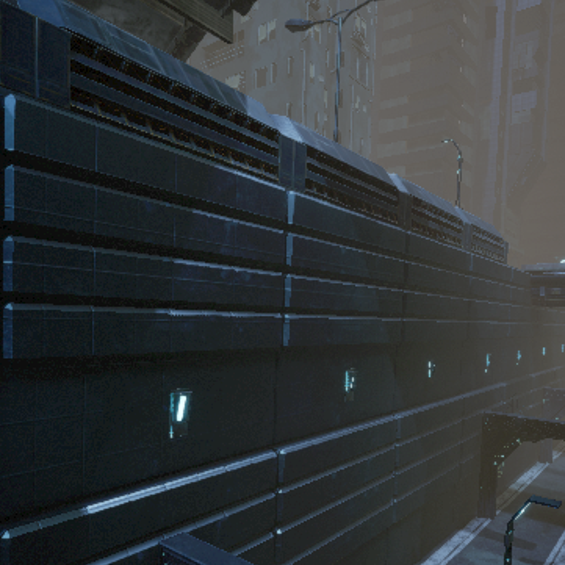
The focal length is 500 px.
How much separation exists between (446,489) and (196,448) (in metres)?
14.1

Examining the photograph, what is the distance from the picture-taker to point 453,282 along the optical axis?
19228mm

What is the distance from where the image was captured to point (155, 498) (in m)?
8.60

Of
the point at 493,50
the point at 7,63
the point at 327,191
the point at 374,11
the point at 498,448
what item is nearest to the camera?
the point at 7,63

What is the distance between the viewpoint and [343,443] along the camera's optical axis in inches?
522

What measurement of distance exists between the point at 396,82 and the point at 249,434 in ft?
193

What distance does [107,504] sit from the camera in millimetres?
7925

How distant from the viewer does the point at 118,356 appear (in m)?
8.19

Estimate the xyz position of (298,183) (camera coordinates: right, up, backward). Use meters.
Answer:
(0.41, 2.33, -12.55)

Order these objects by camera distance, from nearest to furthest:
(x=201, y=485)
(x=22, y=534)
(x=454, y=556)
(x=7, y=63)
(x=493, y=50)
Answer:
(x=22, y=534)
(x=7, y=63)
(x=201, y=485)
(x=454, y=556)
(x=493, y=50)

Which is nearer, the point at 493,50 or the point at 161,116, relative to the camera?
the point at 161,116

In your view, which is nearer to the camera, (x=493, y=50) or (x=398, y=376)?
(x=398, y=376)

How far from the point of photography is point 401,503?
15980 mm

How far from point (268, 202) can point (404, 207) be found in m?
7.40

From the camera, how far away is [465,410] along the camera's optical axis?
67.3ft

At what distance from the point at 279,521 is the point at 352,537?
11.9 feet

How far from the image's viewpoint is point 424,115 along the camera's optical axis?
59.4m

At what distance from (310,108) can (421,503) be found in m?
27.4

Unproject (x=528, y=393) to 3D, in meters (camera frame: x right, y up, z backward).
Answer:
(14.63, -6.66, -28.67)

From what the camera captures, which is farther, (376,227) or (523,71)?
(523,71)

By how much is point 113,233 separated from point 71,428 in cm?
312

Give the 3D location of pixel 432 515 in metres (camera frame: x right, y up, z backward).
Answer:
(5.91, -9.16, -18.52)

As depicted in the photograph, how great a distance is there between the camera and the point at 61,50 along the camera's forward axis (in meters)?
8.14
